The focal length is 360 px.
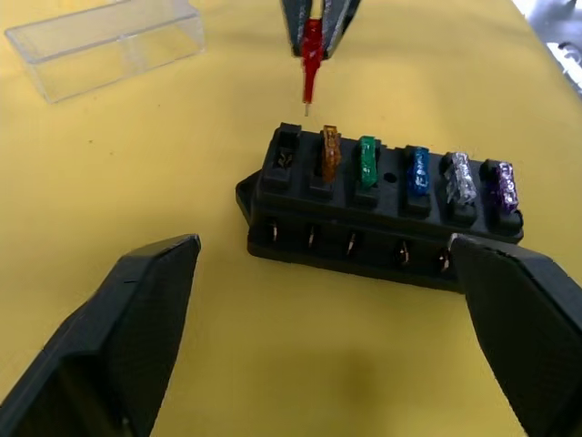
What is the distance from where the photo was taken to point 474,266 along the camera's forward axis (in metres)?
0.09

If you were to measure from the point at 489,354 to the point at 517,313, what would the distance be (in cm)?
1.5

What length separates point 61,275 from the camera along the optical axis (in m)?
0.13

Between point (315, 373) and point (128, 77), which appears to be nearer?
point (315, 373)

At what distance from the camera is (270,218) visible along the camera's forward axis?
129 millimetres

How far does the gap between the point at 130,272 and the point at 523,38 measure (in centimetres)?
31.5

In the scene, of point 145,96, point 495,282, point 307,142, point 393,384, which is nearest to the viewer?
point 495,282

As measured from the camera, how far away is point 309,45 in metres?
0.10

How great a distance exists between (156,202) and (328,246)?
0.07 m

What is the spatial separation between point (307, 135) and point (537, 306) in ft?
0.32

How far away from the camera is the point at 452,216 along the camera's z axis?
0.395 ft

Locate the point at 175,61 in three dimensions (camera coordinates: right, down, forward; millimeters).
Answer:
(-64, -90, 204)

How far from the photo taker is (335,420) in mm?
104

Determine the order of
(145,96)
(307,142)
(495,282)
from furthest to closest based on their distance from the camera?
1. (145,96)
2. (307,142)
3. (495,282)

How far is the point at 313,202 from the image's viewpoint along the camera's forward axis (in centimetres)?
12.2

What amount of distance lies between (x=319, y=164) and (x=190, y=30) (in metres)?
0.14

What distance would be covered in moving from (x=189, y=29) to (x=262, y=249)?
153 mm

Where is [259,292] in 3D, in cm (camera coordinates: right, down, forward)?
(-1.0, 2.6, 12.9)

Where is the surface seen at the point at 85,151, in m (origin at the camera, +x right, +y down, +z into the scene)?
(-0.092, -0.031, 0.163)

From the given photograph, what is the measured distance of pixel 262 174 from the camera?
4.87 inches

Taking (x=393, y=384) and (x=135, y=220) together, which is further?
(x=135, y=220)

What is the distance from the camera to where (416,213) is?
0.12 meters
